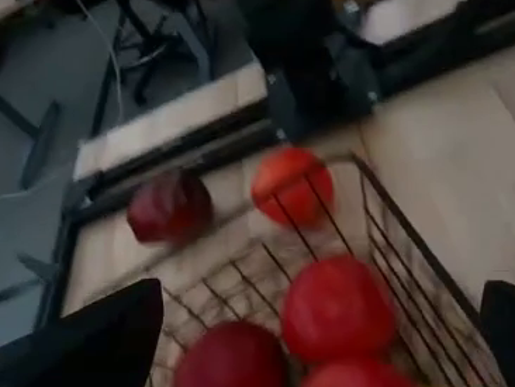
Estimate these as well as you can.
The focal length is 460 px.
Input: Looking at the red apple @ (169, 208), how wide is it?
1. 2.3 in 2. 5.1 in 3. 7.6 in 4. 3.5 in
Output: 4. 3.5 in
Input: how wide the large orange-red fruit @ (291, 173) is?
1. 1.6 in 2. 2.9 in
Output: 2. 2.9 in
